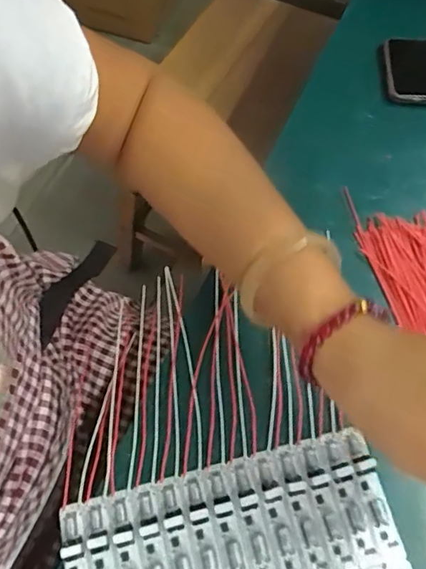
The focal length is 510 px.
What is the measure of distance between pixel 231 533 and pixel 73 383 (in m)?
0.200

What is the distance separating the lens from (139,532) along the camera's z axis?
317 millimetres

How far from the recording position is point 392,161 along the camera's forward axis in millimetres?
418

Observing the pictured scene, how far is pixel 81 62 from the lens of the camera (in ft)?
0.871

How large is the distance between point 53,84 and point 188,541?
27.1cm

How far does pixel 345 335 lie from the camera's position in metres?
0.227

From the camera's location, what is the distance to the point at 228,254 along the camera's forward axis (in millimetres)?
288

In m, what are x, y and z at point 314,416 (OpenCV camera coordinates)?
(0.067, 0.083, 0.347)

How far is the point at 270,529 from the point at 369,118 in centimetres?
33.3

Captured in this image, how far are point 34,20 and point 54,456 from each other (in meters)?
0.311

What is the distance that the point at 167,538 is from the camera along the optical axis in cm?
31.9

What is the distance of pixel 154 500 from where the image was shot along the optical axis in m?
0.326

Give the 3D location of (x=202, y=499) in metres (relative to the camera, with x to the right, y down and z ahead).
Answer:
(-0.006, 0.126, 0.323)

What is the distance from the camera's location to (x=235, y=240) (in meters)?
0.276

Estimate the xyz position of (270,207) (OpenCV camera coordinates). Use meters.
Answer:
(0.033, -0.045, 0.281)

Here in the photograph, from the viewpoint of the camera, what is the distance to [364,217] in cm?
39.7

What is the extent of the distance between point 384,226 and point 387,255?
2.2 cm
